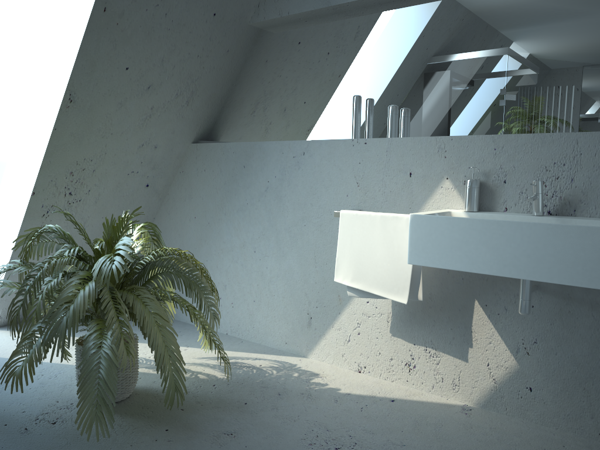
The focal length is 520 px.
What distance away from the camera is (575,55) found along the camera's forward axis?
2.13 m

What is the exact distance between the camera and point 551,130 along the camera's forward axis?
2209 mm

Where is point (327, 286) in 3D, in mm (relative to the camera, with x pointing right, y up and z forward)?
(152, -334, 2835)

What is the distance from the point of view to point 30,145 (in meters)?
2.85

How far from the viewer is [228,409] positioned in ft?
7.55

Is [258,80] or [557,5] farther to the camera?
[258,80]

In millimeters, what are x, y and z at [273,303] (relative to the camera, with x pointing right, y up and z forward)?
(-155, -468, 3086)

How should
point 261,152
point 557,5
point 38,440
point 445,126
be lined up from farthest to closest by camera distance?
point 261,152
point 445,126
point 557,5
point 38,440

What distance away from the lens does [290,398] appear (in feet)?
7.96

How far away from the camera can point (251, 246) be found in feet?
10.4

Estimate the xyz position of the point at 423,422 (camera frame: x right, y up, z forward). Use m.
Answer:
(0.52, -0.84, 2.21)

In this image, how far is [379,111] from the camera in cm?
270

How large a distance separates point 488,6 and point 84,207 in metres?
2.50

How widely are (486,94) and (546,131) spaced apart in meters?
0.32

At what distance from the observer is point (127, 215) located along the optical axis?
7.18 ft

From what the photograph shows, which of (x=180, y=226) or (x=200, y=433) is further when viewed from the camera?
(x=180, y=226)

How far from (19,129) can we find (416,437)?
103 inches

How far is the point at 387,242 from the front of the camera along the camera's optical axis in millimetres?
2361

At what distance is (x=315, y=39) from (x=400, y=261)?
1.39 meters

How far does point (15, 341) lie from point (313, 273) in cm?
187

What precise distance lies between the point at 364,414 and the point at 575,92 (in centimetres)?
163

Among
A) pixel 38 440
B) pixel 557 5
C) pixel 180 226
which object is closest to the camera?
pixel 38 440

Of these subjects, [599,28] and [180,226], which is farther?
[180,226]
